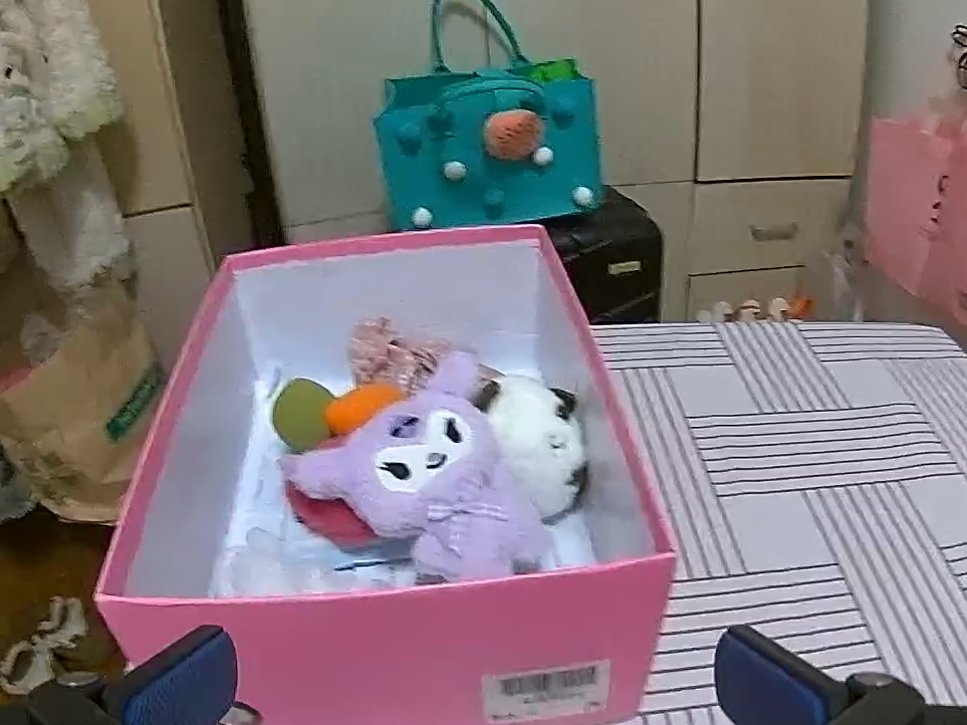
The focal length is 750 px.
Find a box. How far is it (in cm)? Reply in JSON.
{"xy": [377, 655], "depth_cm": 24.9}
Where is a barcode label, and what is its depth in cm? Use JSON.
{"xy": [545, 688], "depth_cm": 27.2}
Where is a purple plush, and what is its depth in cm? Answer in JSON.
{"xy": [433, 482], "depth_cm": 32.5}
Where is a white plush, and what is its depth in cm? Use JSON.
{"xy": [545, 441], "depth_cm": 35.9}
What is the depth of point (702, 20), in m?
0.986
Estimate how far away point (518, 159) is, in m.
0.925
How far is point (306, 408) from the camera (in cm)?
40.8
